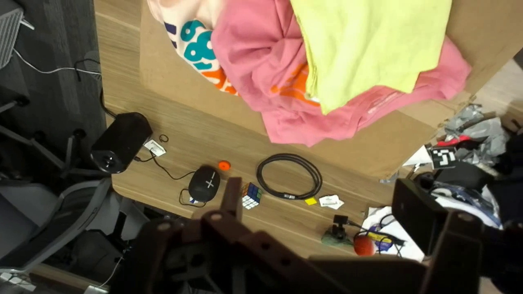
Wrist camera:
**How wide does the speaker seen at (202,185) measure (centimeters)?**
9.4 cm

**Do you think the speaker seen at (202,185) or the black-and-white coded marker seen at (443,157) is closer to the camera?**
The black-and-white coded marker

